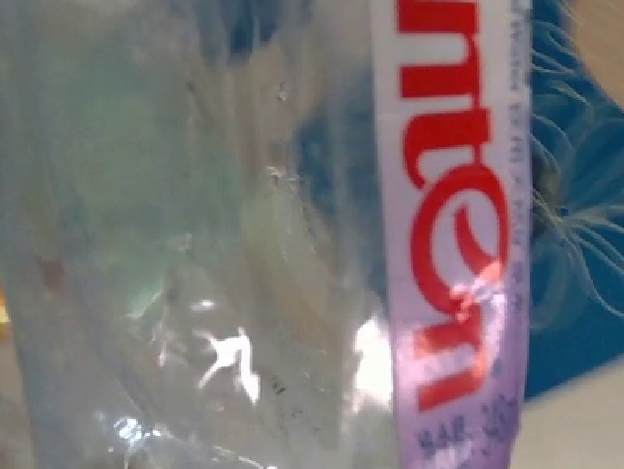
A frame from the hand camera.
Is the surface at column 540, row 419 nearer the camera than the surface at column 588, row 32, or is it the reverse?
[1] the surface at column 588, row 32
[2] the surface at column 540, row 419
Answer: 1
Is the surface at column 579, row 132 less than 110cm out from the lens?
[1] No
[2] Yes
Answer: 2
Tell me how far it is between the surface at column 548, row 275 and the surface at column 598, row 160.
[1] 13cm
[2] 7cm
Answer: 1
What's the distance to the surface at column 582, row 294 from the camera position?
[1] 23cm
[2] 64cm
[3] 45cm
[4] 32cm
Answer: 2
From where this photo was taken, how far away is the surface at column 613, row 22?
[1] 58cm
[2] 98cm
[3] 165cm
Answer: 1
